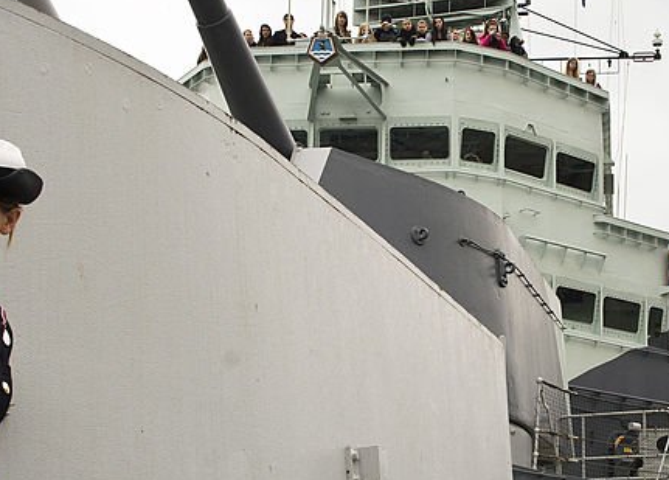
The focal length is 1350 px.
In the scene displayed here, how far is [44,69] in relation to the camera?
10.4 ft

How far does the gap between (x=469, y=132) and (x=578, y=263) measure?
2.20 m

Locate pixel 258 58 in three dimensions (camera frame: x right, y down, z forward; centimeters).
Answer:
(-90, -216, 1644)

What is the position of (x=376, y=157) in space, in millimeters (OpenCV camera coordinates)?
(522, -1005, 16745)

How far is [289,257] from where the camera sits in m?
4.05

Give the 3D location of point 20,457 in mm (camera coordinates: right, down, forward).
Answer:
(-671, 466, 2897)

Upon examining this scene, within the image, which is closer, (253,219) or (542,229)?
(253,219)

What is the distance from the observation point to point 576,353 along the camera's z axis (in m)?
16.9

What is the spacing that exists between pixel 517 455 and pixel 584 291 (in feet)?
22.5

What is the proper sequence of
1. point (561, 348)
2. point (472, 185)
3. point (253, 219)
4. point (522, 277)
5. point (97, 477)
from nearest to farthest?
point (97, 477) < point (253, 219) < point (522, 277) < point (561, 348) < point (472, 185)

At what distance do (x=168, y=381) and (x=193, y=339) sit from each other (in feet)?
0.52

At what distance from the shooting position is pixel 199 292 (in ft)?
11.7

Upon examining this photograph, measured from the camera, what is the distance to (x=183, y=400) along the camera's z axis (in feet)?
11.3

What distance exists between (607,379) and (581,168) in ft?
9.87

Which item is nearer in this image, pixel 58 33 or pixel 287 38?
pixel 58 33

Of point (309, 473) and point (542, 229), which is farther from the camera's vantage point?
point (542, 229)

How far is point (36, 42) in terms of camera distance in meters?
3.18

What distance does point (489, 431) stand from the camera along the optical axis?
641 cm

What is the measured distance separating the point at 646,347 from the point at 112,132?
15254 millimetres

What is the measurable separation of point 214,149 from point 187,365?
2.06 ft

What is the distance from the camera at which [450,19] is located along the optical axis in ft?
67.7

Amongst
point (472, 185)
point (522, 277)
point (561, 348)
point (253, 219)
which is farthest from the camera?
point (472, 185)

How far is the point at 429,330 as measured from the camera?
543 cm
